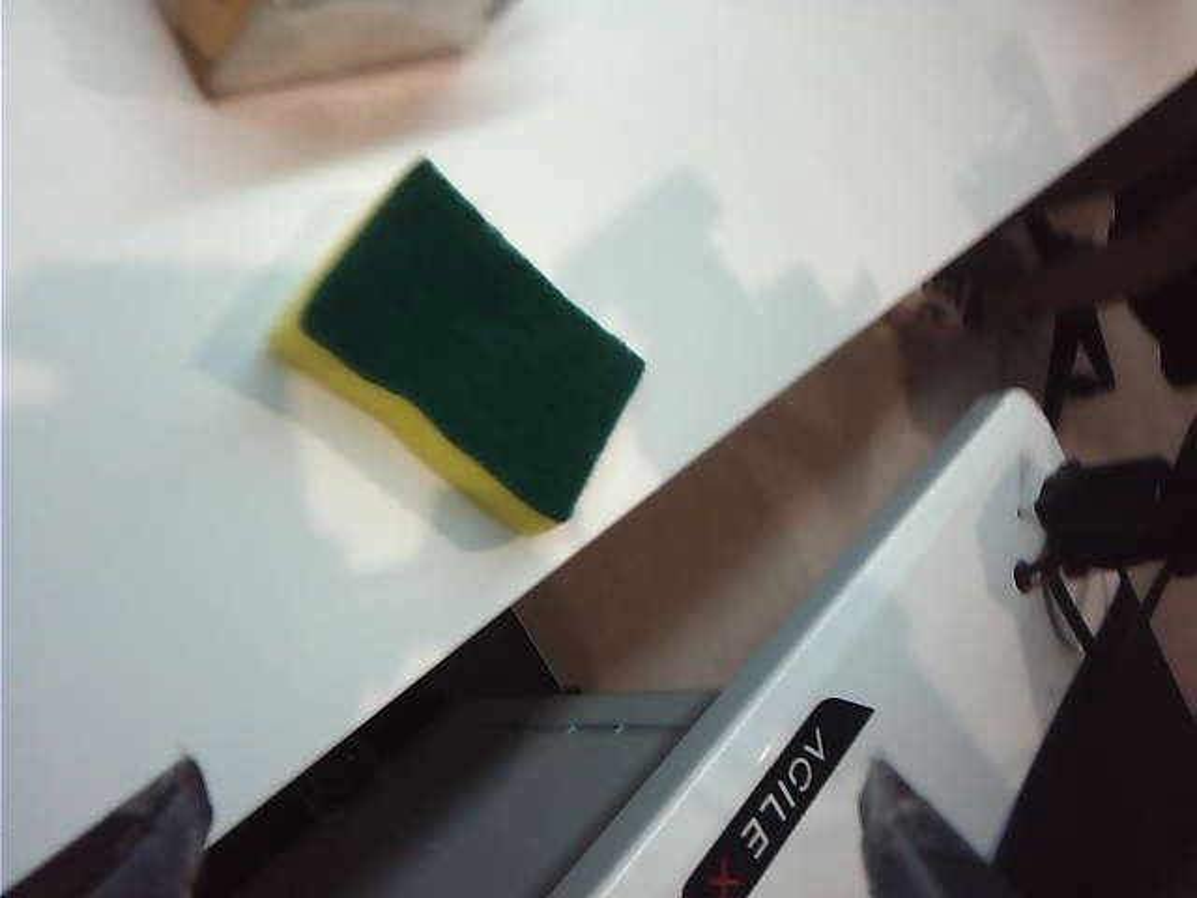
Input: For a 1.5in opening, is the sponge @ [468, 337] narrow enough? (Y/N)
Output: N
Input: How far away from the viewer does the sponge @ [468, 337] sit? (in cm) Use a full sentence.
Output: Seen from the camera, the sponge @ [468, 337] lies at a depth of 25.6cm.
